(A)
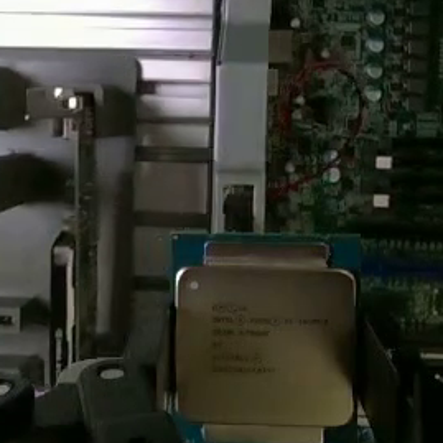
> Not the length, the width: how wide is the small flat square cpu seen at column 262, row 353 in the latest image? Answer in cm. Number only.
3.8
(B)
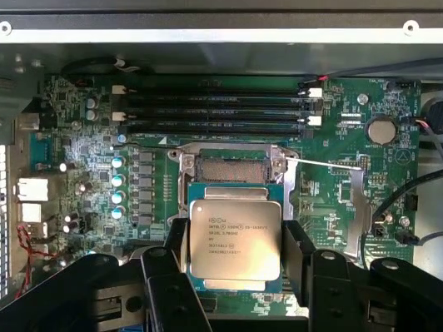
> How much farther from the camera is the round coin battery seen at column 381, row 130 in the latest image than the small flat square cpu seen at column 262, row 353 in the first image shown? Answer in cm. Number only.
11.3
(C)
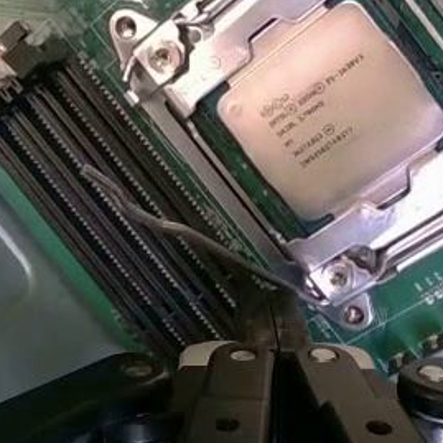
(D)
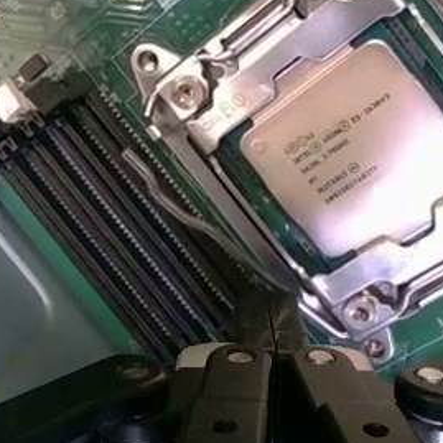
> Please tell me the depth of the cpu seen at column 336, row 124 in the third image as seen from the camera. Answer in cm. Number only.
15.2
